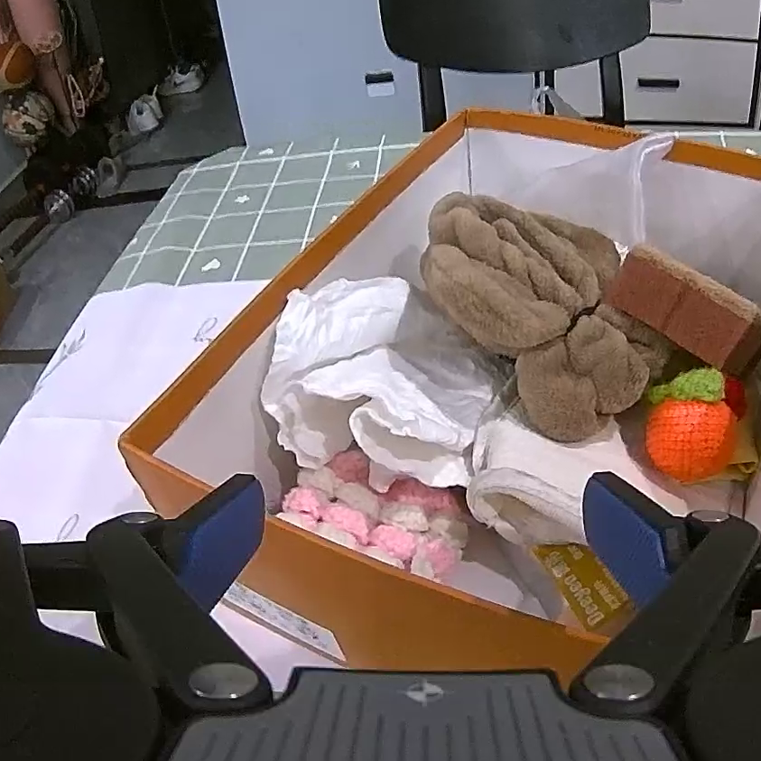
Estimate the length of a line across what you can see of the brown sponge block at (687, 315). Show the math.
Physical size ≈ 3.3 cm
Opposite edges: (672, 343), (709, 277)
Size in the image = √((709 − 672)² + (343 − 277)²) = 76 px
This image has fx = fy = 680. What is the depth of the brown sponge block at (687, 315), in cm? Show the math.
Depth = focal length × physical size / size in the image = 680 × 3.3 / 76 = 29.5 cm
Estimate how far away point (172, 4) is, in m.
2.838
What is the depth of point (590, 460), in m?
0.271
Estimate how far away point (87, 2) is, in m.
2.219
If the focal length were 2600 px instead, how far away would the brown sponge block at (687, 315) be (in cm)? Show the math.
Depth = focal length × physical size / size in the image = 2600 × 3.3 / 76 = 112.9 cm
